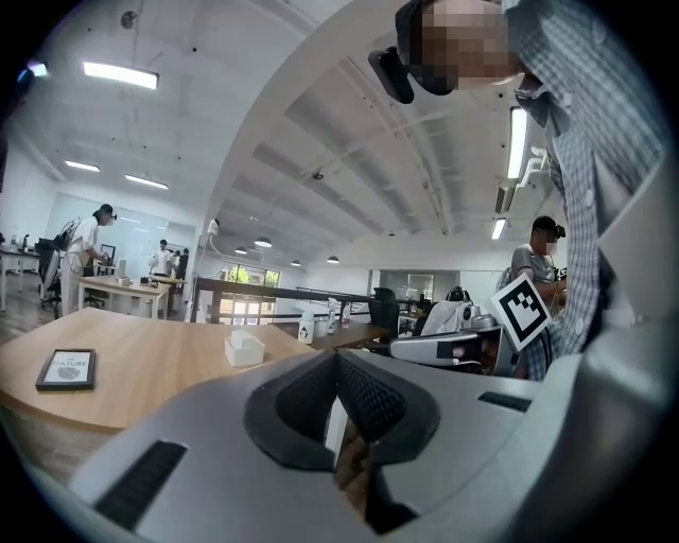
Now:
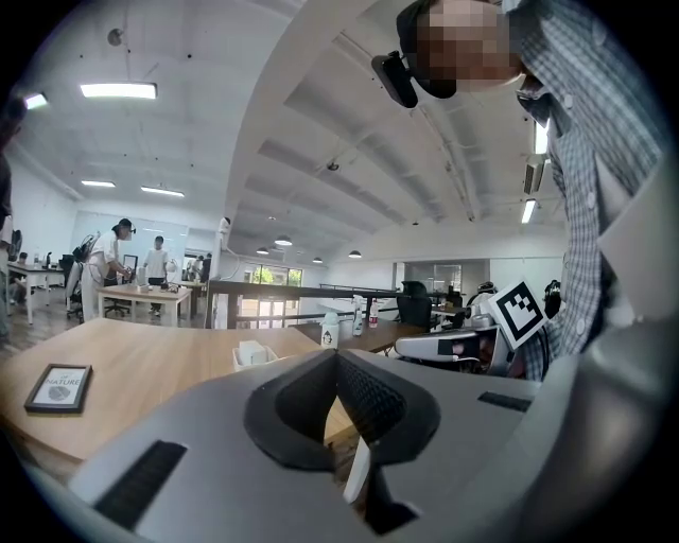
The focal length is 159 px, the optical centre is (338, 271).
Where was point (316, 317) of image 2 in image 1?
[292, 317]
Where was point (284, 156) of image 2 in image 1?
[272, 159]
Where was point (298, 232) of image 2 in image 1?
[278, 235]
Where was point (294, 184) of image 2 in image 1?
[278, 187]
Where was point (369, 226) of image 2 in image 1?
[348, 233]
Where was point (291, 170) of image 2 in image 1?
[277, 173]
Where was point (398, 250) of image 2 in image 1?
[374, 258]
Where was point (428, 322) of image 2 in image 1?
[397, 326]
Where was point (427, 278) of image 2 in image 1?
[401, 286]
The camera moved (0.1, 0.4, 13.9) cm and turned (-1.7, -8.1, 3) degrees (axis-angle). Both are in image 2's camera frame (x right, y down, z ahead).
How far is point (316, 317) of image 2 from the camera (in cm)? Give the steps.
Match in image 1: (292, 317)
Lens distortion: small
Without the rotation = (292, 317) rotated by (1.7, 8.1, -3) degrees = (318, 312)
Shift in y = 312 - 317 = -5 px, too small to triangulate
Estimated depth ≈ 130.4 cm
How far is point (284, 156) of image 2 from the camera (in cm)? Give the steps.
Match in image 1: (272, 159)
Lens distortion: too large to triangulate
Estimated depth ≈ 288.8 cm
